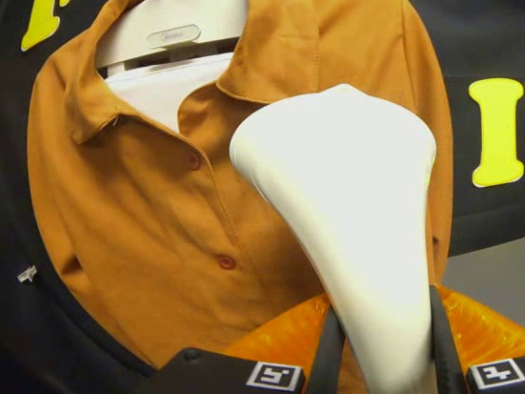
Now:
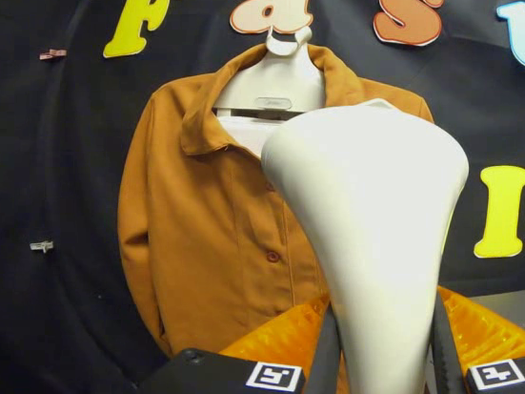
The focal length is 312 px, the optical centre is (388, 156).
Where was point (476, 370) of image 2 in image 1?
on the gripper
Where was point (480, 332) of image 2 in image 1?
on the gripper
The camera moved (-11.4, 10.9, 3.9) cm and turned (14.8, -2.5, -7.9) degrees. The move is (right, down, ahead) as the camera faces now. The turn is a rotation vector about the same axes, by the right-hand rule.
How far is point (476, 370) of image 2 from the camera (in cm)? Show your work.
In image 1: it moves with the camera, so can't triangulate
Depth by eye ~ 6.2 cm
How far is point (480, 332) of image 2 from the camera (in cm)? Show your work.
In image 1: it moves with the camera, so can't triangulate
Depth by eye ~ 9.1 cm
